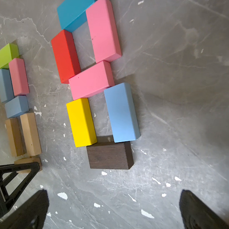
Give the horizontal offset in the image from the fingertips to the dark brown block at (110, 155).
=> Left by 0.002 metres.
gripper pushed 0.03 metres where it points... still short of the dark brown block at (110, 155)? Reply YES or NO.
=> YES.
